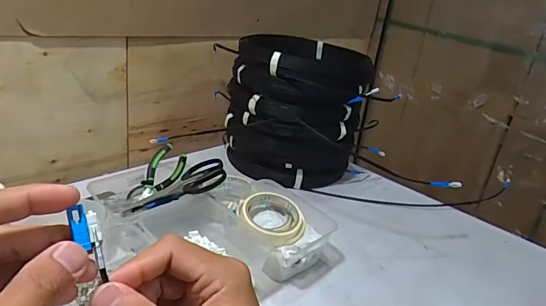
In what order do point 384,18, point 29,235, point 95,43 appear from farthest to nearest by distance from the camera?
point 384,18, point 95,43, point 29,235

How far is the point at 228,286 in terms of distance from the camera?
0.777 feet

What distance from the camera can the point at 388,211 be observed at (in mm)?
802

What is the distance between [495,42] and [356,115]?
27.83 inches

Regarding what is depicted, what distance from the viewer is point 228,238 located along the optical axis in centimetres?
64.9

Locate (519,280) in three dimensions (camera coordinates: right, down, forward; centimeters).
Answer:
(37.6, 19.4, 61.2)

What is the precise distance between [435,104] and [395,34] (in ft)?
0.95

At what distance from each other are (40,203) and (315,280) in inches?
18.05

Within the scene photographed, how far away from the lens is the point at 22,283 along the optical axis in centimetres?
18.0

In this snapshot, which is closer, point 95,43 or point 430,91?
point 95,43

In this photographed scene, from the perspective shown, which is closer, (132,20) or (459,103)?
(132,20)

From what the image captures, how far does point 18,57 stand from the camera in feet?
2.31

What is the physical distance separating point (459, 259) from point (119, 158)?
0.73 meters

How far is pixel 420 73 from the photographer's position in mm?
1387

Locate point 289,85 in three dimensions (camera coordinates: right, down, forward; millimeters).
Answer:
(29, -123, 725)

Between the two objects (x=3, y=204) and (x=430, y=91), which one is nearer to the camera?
(x=3, y=204)

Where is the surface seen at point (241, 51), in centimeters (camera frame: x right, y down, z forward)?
(-6.3, -20.6, 81.3)

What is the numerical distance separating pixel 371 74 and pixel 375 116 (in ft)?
2.67

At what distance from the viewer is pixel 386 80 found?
1.51 meters

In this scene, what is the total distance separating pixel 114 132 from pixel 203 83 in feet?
0.83

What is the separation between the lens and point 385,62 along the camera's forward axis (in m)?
1.49

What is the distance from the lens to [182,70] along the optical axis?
97.2 centimetres

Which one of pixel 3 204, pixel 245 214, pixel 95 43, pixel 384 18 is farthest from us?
pixel 384 18
